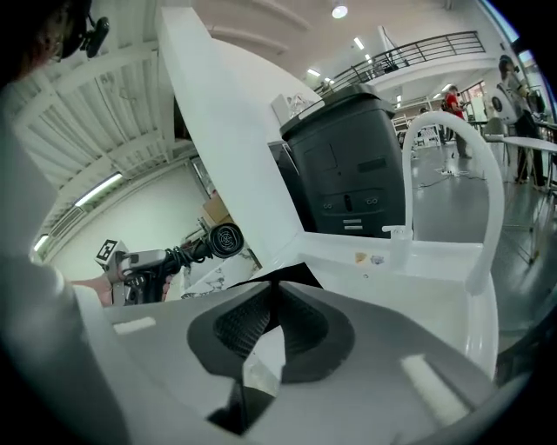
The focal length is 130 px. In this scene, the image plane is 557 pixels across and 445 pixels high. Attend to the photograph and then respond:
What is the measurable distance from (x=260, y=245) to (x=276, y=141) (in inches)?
35.86

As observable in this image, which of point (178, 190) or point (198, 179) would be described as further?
point (178, 190)

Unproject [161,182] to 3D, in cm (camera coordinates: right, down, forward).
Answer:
(-293.5, -94.1, 270.2)

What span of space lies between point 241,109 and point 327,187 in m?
0.568

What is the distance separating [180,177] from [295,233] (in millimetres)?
3679

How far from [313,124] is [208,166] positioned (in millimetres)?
538

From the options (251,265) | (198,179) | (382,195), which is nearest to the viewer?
(382,195)

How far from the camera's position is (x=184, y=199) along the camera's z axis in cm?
303.7

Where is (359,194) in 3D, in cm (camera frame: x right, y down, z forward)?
(39.5, -12.0, 55.8)

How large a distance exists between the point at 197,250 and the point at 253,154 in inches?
17.42

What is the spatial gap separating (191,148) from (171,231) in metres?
2.155

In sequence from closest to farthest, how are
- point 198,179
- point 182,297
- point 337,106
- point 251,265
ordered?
point 337,106
point 182,297
point 251,265
point 198,179

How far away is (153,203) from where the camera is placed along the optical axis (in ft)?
8.572

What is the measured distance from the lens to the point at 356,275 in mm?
355

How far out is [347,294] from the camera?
329mm

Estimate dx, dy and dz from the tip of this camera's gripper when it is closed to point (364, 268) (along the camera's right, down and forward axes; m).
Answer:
(0.282, 0.102, 0.244)

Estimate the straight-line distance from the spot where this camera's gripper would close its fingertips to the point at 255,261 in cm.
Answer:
75.3

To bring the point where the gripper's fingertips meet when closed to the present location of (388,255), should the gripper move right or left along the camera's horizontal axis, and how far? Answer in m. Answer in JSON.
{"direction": "right", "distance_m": 0.346}

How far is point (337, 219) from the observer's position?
27.86 inches

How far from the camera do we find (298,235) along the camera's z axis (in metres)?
0.658

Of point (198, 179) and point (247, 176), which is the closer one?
point (247, 176)

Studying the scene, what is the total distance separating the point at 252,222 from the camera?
533 mm

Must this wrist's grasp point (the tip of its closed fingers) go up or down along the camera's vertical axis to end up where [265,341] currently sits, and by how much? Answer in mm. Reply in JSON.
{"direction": "down", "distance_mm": 267}

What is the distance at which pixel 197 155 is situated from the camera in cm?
189.4

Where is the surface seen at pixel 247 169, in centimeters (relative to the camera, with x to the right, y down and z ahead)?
(-11.5, -20.7, 51.4)

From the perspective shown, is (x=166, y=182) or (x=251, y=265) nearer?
(x=251, y=265)

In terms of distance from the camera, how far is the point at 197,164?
192.1 cm
